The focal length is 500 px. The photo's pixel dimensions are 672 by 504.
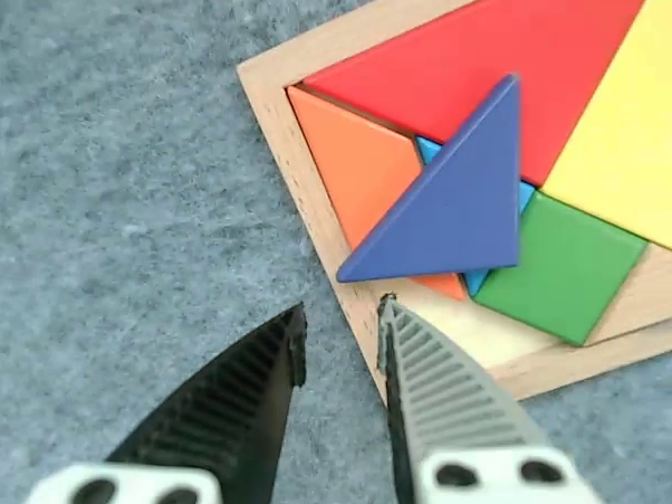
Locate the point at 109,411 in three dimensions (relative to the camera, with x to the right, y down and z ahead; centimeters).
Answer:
(-7.4, 5.2, 16.7)

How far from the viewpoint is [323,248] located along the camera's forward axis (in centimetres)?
14.0

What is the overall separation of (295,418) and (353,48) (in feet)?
0.376

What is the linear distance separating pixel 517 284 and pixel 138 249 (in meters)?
0.109

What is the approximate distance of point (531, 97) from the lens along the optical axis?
0.125 meters

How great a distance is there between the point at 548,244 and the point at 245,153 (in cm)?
8.7

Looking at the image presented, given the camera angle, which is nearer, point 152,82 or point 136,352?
point 152,82

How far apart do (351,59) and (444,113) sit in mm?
27

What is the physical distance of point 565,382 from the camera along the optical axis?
0.497ft

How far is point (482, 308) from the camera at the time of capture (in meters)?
0.152

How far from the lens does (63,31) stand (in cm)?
13.1

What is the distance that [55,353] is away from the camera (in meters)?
0.161

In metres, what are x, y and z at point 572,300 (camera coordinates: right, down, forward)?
(0.066, 0.013, 0.141)

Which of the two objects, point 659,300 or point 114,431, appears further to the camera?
point 114,431

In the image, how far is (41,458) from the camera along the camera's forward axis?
173 millimetres

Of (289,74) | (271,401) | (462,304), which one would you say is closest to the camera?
(271,401)

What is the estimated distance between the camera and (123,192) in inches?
5.69

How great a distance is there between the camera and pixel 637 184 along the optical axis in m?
0.132

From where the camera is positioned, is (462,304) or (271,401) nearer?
(271,401)

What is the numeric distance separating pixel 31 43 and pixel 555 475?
154mm

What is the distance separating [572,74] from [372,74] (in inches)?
1.91

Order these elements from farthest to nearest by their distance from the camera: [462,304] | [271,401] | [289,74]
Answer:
1. [462,304]
2. [289,74]
3. [271,401]

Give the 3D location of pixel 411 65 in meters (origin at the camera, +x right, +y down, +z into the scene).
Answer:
(0.018, -0.046, 0.123)
